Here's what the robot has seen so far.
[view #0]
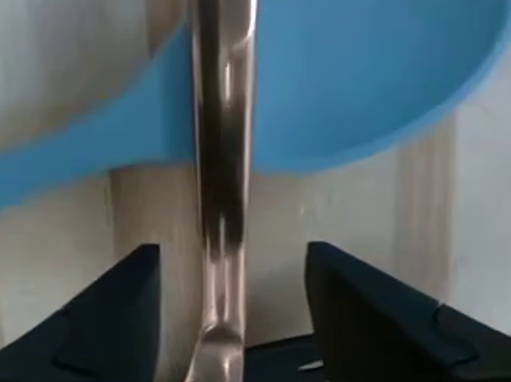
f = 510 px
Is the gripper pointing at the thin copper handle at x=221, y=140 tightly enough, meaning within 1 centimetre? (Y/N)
N
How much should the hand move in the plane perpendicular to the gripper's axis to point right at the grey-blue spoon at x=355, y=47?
2.6 centimetres to the right, then 4.4 centimetres up
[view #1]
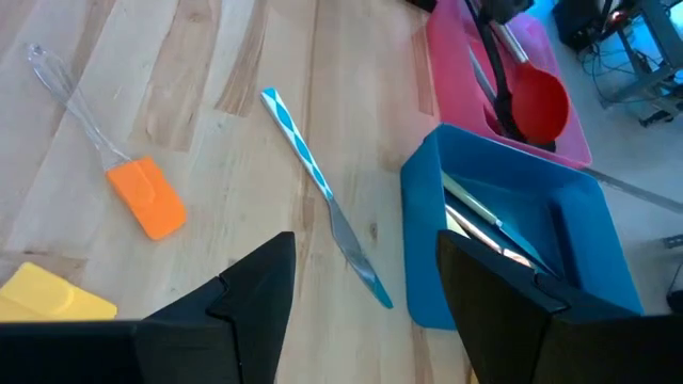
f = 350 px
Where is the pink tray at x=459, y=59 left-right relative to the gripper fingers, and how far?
13.5 centimetres to the right
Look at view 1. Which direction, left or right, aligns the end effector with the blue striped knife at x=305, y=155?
Left
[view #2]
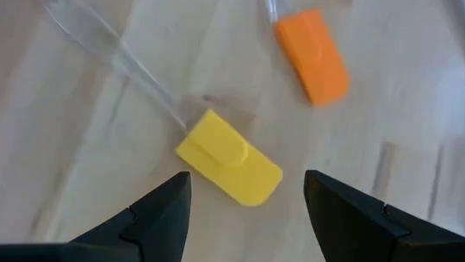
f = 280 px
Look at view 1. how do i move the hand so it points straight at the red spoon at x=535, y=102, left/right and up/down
24.8 centimetres to the right, then 0.2 centimetres up
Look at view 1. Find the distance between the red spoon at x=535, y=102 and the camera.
45.9 centimetres
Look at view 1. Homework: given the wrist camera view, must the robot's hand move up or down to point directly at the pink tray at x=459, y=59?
Up
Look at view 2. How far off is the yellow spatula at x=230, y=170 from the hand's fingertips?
5.1 centimetres
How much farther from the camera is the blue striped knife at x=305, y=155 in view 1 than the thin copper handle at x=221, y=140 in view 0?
20.8 centimetres
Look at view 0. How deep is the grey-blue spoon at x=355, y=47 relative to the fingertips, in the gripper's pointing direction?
2.5 centimetres
